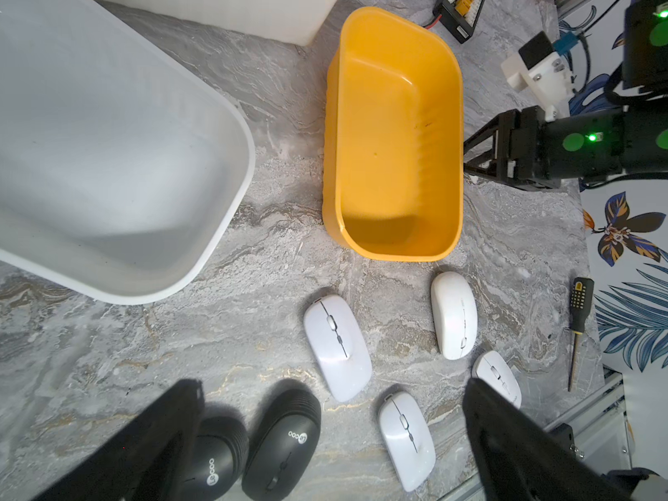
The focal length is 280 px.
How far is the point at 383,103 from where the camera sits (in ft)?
1.18

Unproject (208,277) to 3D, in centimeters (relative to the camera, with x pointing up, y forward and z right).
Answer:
(-2.3, 27.2, -12.1)

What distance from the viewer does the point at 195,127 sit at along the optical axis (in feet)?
0.86

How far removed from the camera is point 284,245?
0.30 meters

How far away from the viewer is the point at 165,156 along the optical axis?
0.26m

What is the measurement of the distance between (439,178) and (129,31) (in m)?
0.33

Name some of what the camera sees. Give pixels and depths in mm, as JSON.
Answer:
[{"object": "empty white storage box", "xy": [68, 130], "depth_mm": 228}]

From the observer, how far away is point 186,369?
0.862ft

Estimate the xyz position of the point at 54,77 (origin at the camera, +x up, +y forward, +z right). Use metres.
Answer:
(0.132, 0.224, -0.228)

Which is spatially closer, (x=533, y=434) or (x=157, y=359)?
(x=533, y=434)

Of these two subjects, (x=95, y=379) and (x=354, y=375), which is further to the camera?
(x=354, y=375)

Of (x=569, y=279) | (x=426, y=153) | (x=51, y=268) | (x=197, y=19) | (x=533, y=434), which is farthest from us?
(x=569, y=279)

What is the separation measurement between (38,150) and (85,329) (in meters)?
0.14

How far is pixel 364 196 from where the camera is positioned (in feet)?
1.13

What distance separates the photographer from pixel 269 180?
298 mm

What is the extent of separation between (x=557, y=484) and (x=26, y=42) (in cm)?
38.7

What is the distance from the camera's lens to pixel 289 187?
307mm

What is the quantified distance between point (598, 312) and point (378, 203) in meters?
0.62
